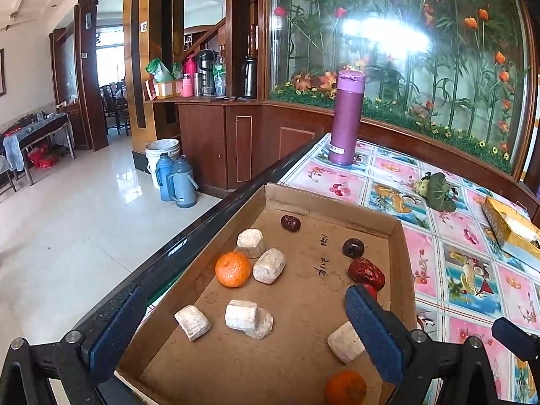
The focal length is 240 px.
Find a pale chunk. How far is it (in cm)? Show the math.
Pixel: (269, 266)
Edges: (259, 281), (280, 250)
Size in the image = √((280 - 259)² + (281 - 250)²) = 37 px
Actual size ≈ 3.8 cm
Depth = focal length × actual size / size in the image = 240 × 3.8 / 37 = 24.6 cm
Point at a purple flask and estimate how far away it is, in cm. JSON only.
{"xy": [350, 82], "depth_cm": 40.3}
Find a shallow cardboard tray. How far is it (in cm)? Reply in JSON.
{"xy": [223, 382], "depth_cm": 15.2}
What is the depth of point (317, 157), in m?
0.529
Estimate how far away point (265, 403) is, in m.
0.137
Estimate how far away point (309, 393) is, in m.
0.142
